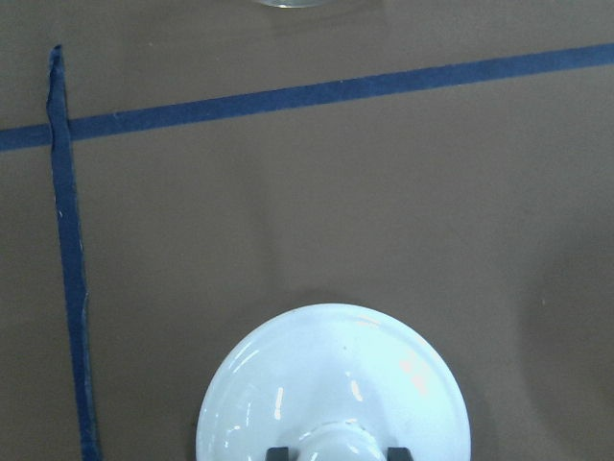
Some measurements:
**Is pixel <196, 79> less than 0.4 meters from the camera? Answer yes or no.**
yes

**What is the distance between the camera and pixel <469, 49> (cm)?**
20.6 centimeters

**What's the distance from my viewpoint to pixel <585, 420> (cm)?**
19.2 centimeters

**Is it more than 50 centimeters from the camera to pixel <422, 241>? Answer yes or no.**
no

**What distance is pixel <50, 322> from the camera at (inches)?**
7.6 inches

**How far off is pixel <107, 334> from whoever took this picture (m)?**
0.192 meters

